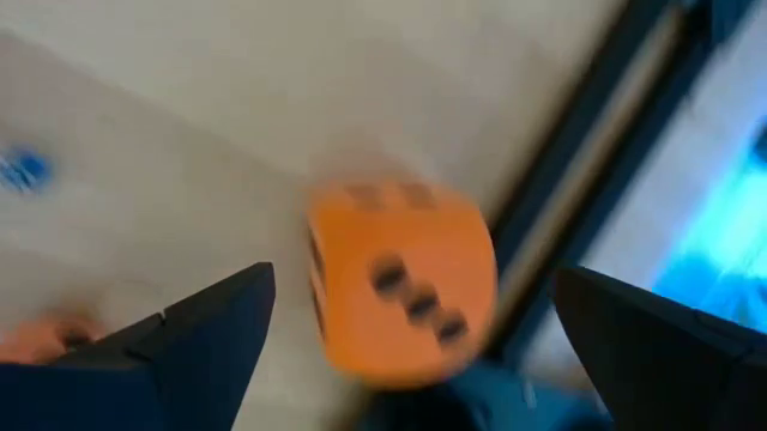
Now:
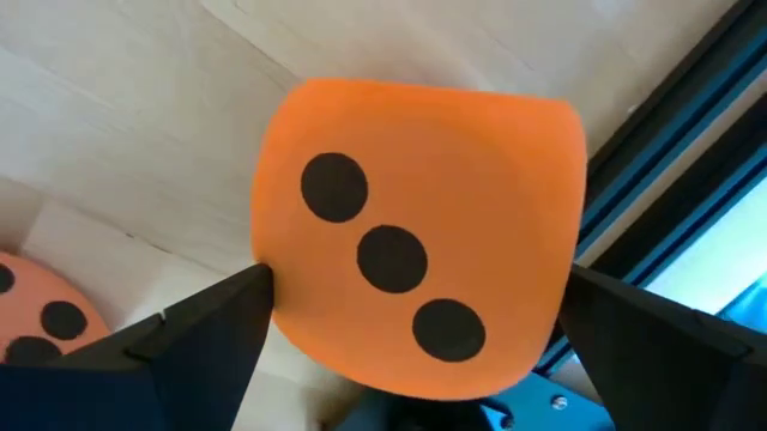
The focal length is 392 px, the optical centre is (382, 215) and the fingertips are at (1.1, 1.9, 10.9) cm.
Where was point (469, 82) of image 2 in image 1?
[407, 163]
